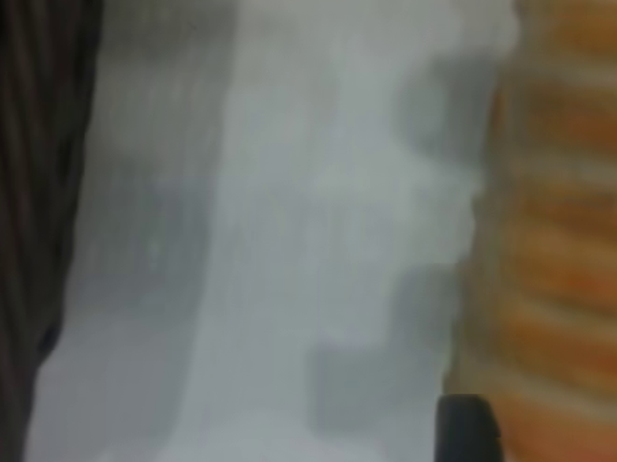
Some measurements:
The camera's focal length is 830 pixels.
Relative to the camera, point (197,63) sits at a depth of 220 mm.
The estimated distance from point (137,361) to point (513,412) is 102 mm.
In camera coordinates, point (513,412) has a depth of 176 mm.
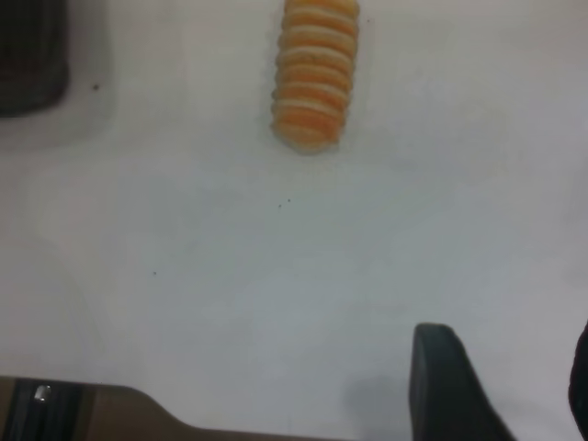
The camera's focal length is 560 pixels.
Relative to the camera, the bread at (315,78) sits at a depth of 426 mm.
The estimated distance from the bread at (315,78) to point (242,53) is 91 mm.
In camera coordinates, point (230,72) has a depth of 479 mm.
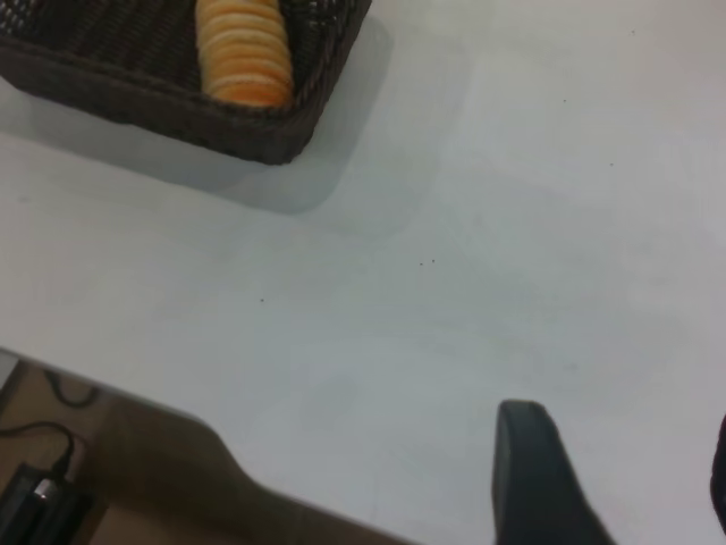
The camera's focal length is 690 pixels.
Relative to the camera, the basket at (170,125) sits at a depth of 477 mm.
The estimated distance from the bread at (242,51) to point (682,439) is 375 mm.
In camera coordinates, point (602,59) has a depth of 552 mm.
